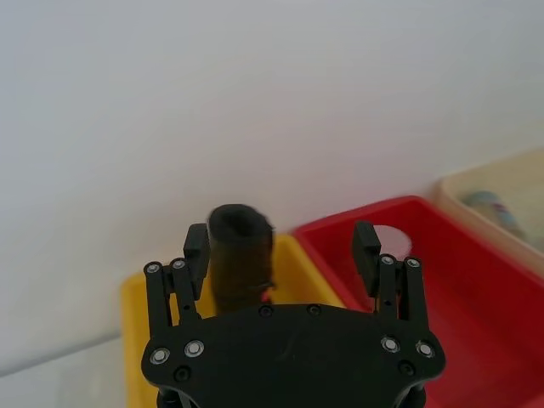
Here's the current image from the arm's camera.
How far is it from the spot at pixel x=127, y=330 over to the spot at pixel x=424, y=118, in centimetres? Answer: Close to 38.4 centimetres.
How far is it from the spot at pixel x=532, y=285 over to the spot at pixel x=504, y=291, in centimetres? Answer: Close to 2.9 centimetres.
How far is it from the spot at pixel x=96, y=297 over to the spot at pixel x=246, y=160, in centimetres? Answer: Close to 19.4 centimetres.
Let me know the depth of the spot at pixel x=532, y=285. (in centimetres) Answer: Roughly 31.0 centimetres from the viewpoint.
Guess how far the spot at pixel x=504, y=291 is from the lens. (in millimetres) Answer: The camera is 335 millimetres from the spot at pixel x=504, y=291.
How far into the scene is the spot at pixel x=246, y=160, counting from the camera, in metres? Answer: 0.308 metres, roughly.
